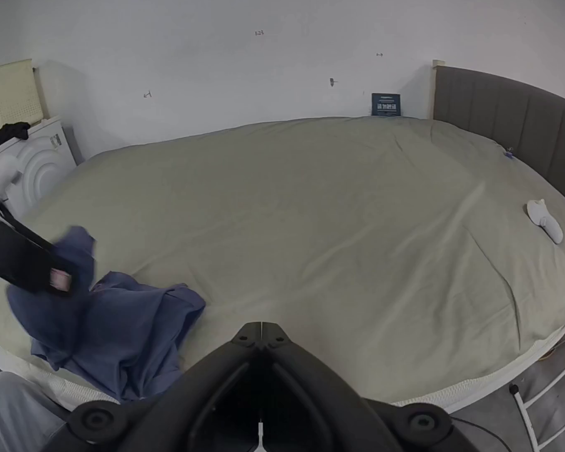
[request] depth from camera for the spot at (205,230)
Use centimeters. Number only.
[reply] 41.7
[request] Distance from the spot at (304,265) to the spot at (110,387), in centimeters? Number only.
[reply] 29.8
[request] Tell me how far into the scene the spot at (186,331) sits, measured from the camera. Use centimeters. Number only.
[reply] 25.3
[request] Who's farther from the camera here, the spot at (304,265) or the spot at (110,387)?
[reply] spot at (304,265)
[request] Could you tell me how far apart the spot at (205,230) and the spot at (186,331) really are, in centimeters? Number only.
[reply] 20.5
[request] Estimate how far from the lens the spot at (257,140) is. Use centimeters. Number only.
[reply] 83.0
